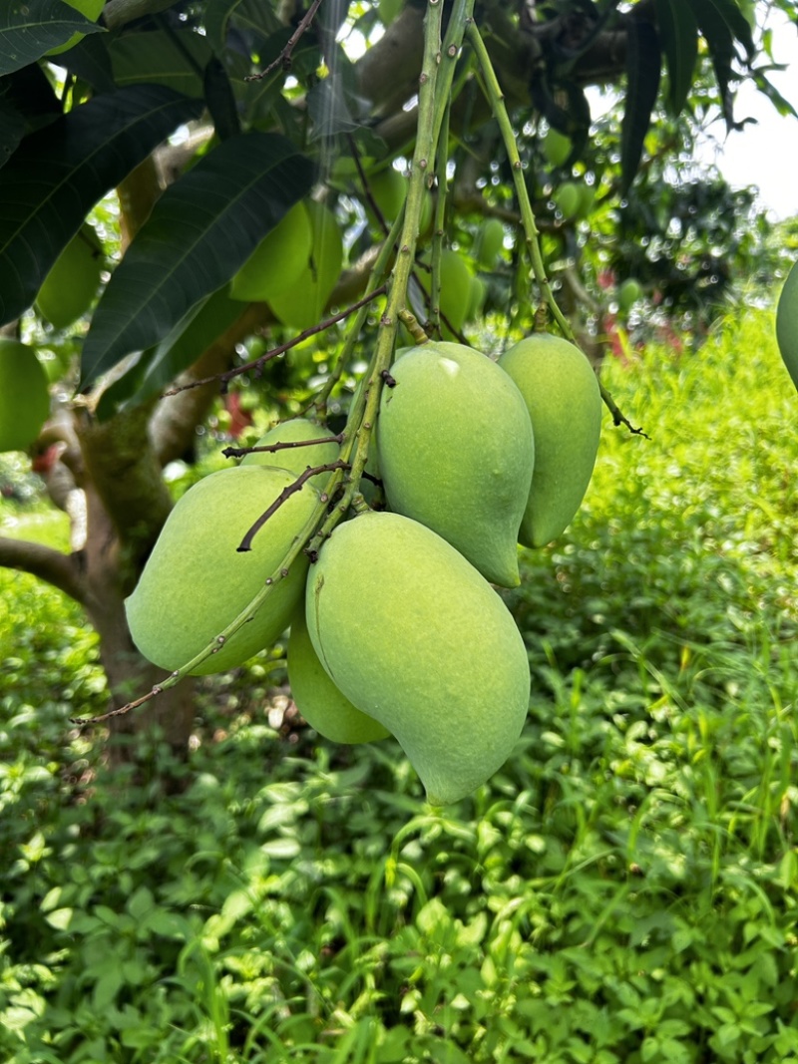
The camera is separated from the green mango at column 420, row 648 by 45.6 centimeters.
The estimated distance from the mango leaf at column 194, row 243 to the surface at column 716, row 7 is 36.9 centimeters.
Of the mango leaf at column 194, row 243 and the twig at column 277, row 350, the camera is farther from the mango leaf.
